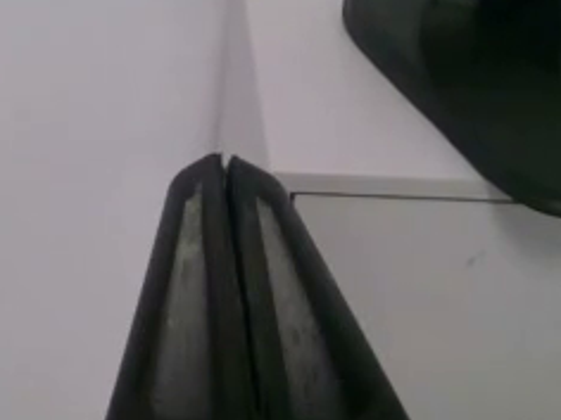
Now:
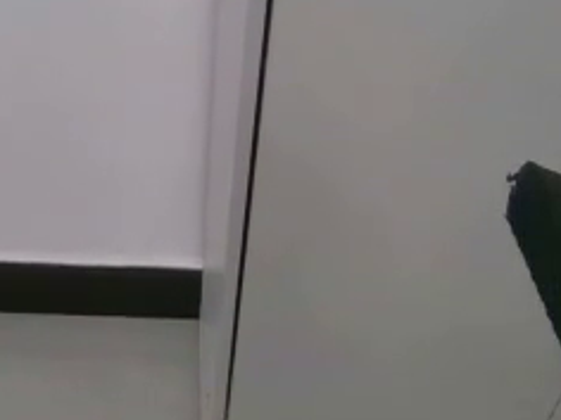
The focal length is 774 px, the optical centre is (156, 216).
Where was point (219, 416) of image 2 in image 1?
out of view
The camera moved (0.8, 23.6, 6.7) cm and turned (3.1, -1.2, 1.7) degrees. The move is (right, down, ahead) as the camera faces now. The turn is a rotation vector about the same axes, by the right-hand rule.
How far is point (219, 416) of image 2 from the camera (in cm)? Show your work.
In image 1: out of view, so can't triangulate
Depth by eye ≈ 41.0 cm
